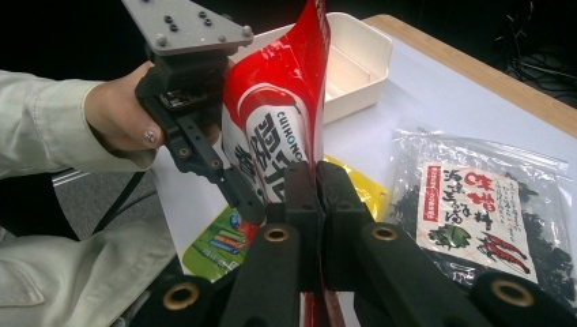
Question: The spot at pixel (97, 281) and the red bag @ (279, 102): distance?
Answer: 29.5 centimeters

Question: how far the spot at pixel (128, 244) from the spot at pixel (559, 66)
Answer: 221.0 centimeters

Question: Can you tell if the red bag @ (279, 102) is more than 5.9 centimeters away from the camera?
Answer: yes

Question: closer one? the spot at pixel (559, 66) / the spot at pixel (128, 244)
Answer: the spot at pixel (128, 244)

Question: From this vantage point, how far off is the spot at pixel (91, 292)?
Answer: 28.6 centimeters

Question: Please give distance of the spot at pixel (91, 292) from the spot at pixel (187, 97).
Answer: 22.4 centimeters

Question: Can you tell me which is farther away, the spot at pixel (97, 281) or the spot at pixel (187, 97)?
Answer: the spot at pixel (97, 281)

